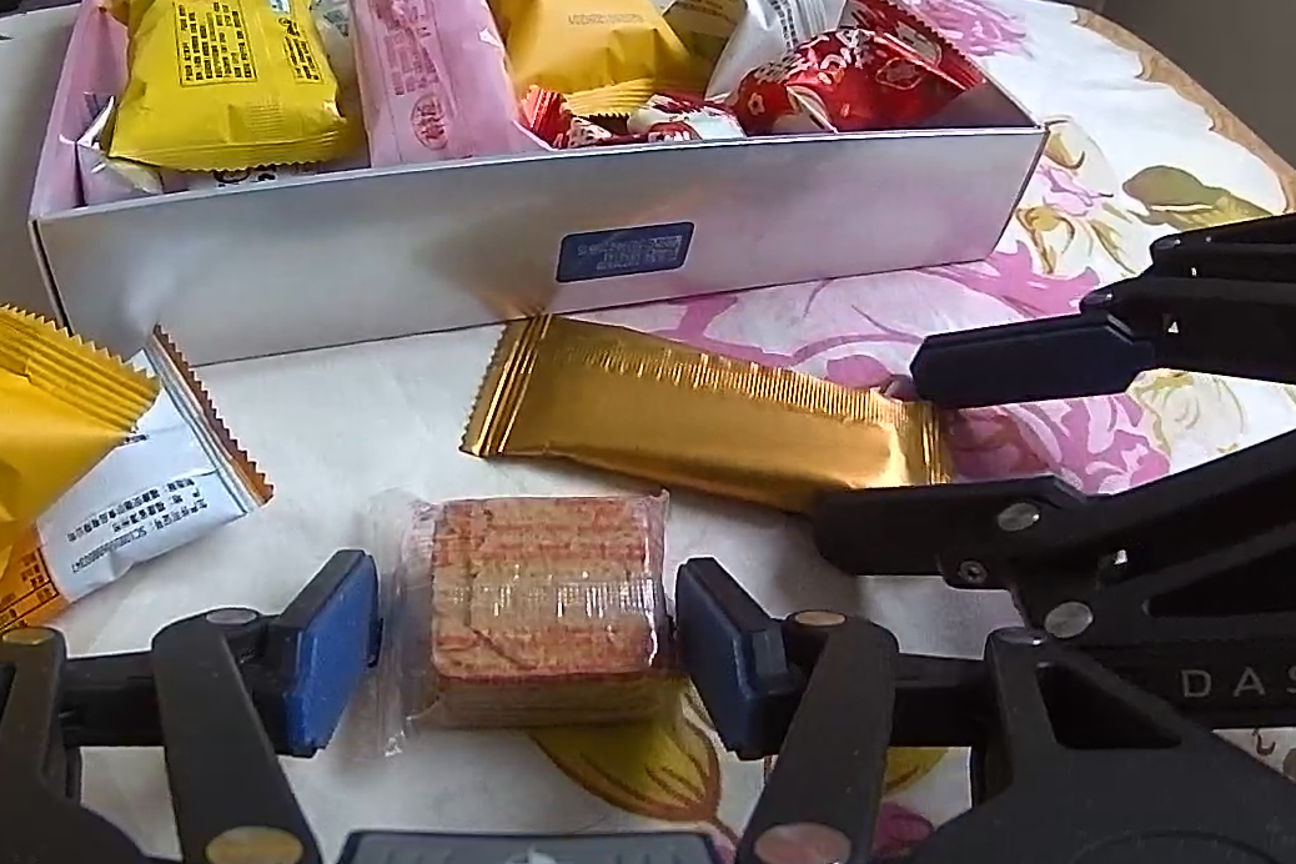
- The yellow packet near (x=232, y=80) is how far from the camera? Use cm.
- 20.8 cm
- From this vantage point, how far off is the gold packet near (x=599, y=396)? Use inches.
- 7.7 in
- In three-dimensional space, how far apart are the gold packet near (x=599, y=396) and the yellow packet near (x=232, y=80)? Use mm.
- 114 mm
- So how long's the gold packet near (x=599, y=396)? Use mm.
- 107 mm
